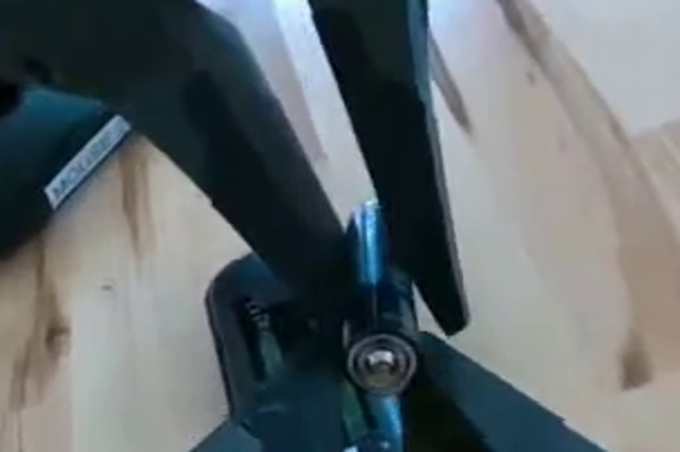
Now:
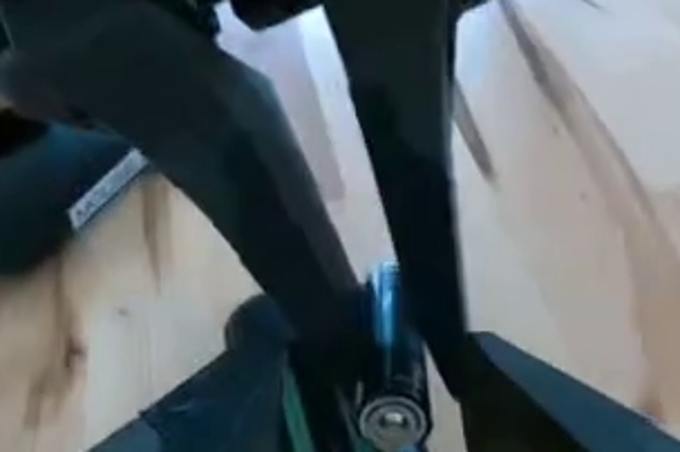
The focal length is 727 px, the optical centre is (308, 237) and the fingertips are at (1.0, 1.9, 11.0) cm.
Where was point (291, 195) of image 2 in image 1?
[264, 139]
